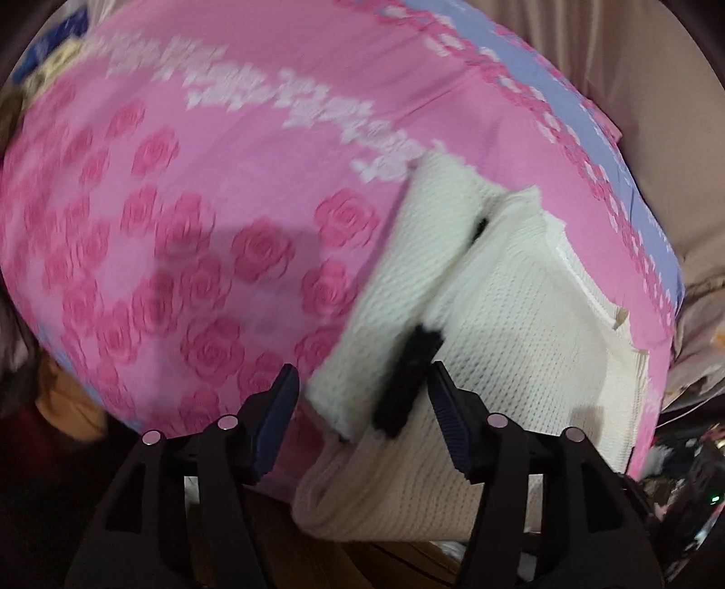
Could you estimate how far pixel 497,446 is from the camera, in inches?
2.6 inches
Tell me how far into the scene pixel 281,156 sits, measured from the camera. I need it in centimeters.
17.8 centimeters
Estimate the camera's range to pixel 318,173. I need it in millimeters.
183 millimeters
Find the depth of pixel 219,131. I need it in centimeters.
16.6 centimeters
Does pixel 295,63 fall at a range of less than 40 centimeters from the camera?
yep
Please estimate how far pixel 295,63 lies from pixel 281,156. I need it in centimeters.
12.5 centimeters
